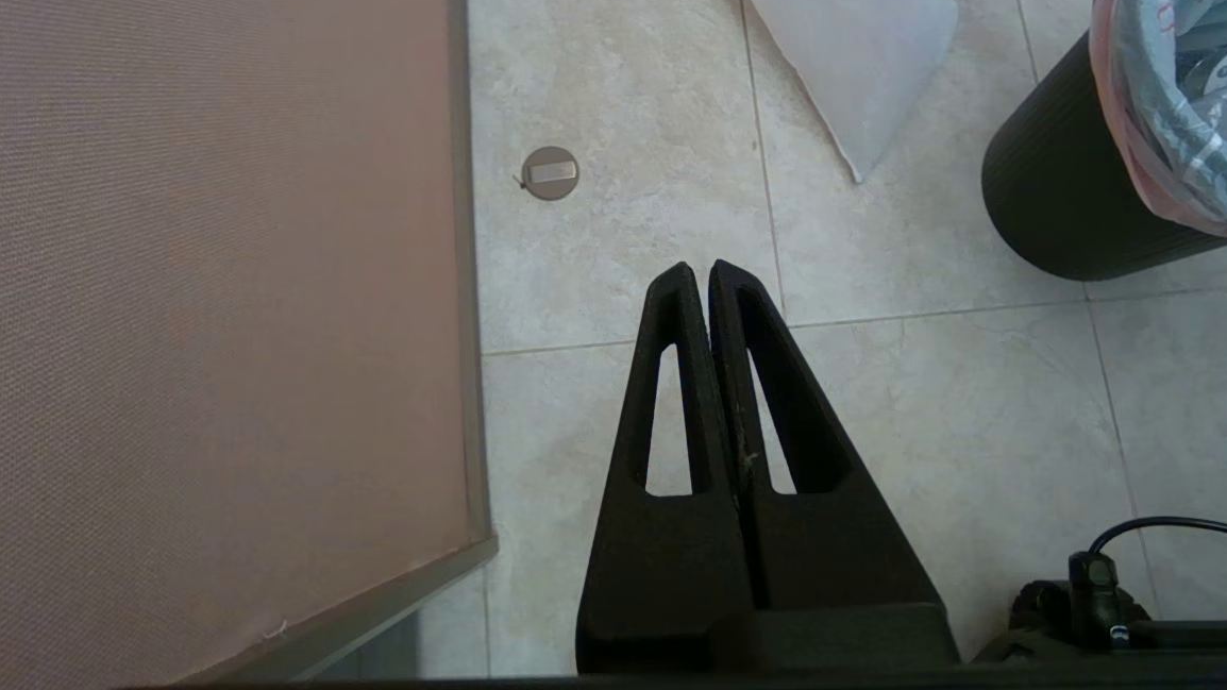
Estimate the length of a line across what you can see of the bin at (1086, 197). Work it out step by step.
True size ≈ 19.0 cm
Opposite edges: (1021, 104), (1138, 271)
Apparent size = √((1138 − 1021)² + (271 − 104)²) = 204 px
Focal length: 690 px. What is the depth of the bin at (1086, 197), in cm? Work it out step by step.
Depth = focal length × true size ÷ apparent size = 690 × 19.0 ÷ 204 = 64.3 cm
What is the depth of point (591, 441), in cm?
64.9
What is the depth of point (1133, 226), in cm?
57.9
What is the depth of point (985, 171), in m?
0.711
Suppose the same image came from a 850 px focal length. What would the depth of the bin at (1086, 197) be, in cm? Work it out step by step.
Depth = focal length × true size ÷ apparent size = 850 × 19.0 ÷ 204 = 79.2 cm
